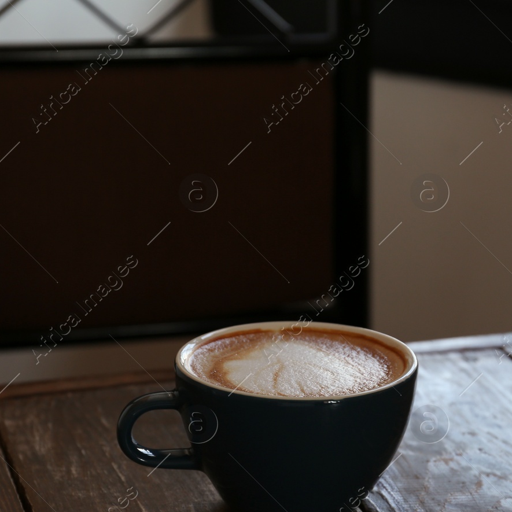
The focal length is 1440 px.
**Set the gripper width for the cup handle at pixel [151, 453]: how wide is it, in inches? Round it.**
I'd estimate 1 inch.

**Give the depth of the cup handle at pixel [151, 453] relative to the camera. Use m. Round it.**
Approximately 0.61 meters.

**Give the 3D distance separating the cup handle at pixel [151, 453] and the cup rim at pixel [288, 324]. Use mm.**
About 89 millimeters.

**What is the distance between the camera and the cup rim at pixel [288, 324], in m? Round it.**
About 0.65 meters from the camera.

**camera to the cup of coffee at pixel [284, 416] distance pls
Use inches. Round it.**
22 inches or so.

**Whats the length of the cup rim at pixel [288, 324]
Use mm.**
It measures roughly 103 millimeters.

